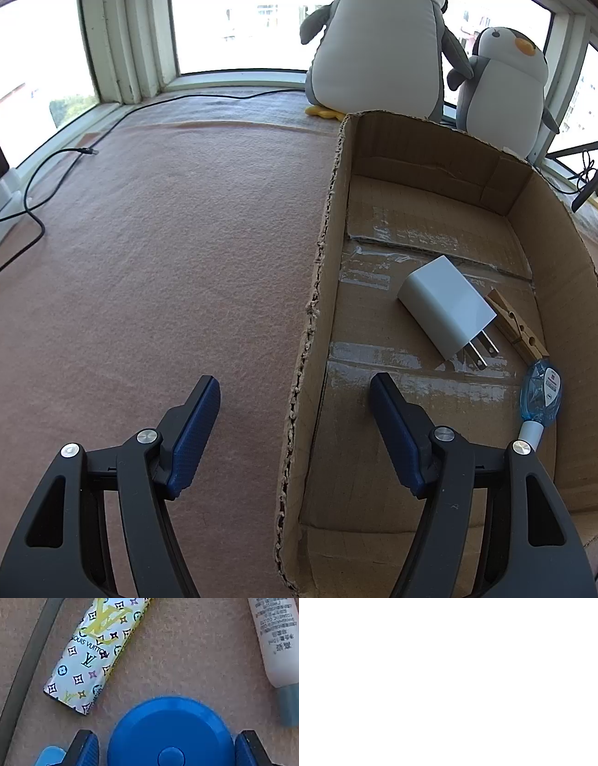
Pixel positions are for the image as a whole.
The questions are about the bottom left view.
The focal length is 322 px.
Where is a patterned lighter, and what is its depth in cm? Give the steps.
Position in the image: (108, 626)
Endpoints: (86, 611), (130, 637)
Size in pixels = sqrt((130 - 86)^2 + (637 - 611)^2) = 51 px
Physical size ≈ 2.2 cm
Distance from the camera = focal length * physical size / size in pixels = 322 * 2.2 / 51 = 13.9 cm
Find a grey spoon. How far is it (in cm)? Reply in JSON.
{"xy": [55, 600], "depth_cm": 13.9}
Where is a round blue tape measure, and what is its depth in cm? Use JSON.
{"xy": [170, 757], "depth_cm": 11.6}
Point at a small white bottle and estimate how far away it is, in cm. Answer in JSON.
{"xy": [278, 632], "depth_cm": 12.1}
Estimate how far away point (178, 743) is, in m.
0.118
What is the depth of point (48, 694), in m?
0.128
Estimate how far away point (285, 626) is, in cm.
12.1
